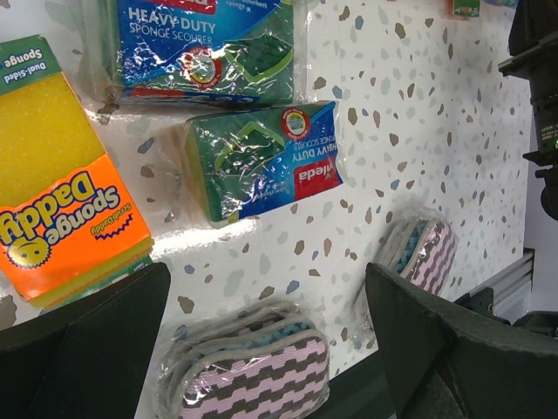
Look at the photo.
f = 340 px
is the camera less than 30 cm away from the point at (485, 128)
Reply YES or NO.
NO
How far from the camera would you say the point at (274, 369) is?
The distance from the camera to the point at (274, 369) is 28.3 cm.
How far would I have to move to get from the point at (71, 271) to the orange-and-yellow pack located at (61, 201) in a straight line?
The distance from the point at (71, 271) to the orange-and-yellow pack located at (61, 201) is 3.7 cm.
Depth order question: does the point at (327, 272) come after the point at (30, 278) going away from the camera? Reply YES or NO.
YES
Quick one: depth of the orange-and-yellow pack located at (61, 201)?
The distance from the camera to the orange-and-yellow pack located at (61, 201) is 17.1 cm.
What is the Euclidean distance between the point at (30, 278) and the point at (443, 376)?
Going straight from the point at (30, 278) to the point at (443, 376) covers 18.7 cm.
